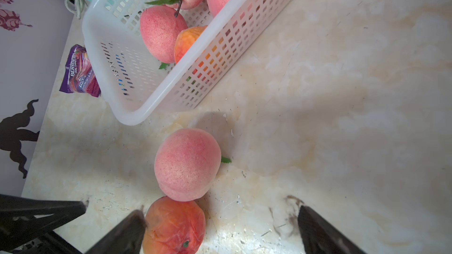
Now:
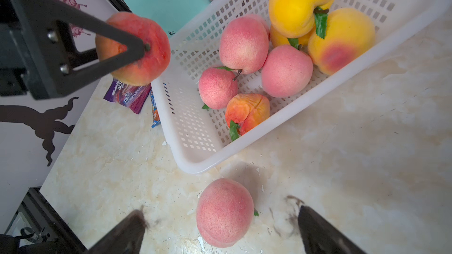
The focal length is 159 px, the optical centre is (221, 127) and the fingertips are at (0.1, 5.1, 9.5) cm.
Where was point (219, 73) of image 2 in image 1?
[157, 11]
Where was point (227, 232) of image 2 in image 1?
[185, 178]
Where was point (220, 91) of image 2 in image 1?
[165, 35]
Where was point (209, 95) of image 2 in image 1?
[154, 42]
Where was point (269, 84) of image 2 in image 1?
[215, 6]
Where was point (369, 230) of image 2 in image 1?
[347, 142]
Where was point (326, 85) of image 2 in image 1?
out of view
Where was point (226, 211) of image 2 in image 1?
[180, 156]
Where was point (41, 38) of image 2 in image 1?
out of view
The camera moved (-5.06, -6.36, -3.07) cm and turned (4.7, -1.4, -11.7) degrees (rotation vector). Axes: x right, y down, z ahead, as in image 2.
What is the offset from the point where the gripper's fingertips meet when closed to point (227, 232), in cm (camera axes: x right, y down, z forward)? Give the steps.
Same point in image 1: (185, 178)
Lens distortion: small
With the camera's turn undone = (185, 178) rotated by (-4.7, 1.4, 11.7) degrees = (177, 184)
Shift in x = 177 - 227 = -50 px
Pixels from centre = 177 - 221 = -44 px
Depth = (focal length * move right - pixels from centre * move ahead) / shift = (159 * (-5.06) - (-44) * (-3.07)) / (-50) = (-804.54 - 135.08) / (-50) = -939.62 / (-50) = 18.8 cm
Right of the camera ≈ 0.8 cm
Down from the camera ≈ 11.6 cm
Offset = (right, down, depth) - fingertips = (0.8, 11.6, 18.8) - (0.1, 5.1, 9.5) = (0.7, 6.5, 9.3) cm
Between the fingers? no
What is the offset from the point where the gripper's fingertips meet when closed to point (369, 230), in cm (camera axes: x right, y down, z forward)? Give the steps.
Same point in image 1: (347, 142)
Lens distortion: small, but non-square pixels can throw off triangulation
Depth ≈ 19.8 cm
Right of the camera ≈ 18.6 cm
Down from the camera ≈ 12.0 cm
Offset = (right, down, depth) - fingertips = (18.6, 12.0, 19.8) - (0.1, 5.1, 9.5) = (18.5, 6.9, 10.3) cm
Between the fingers? no
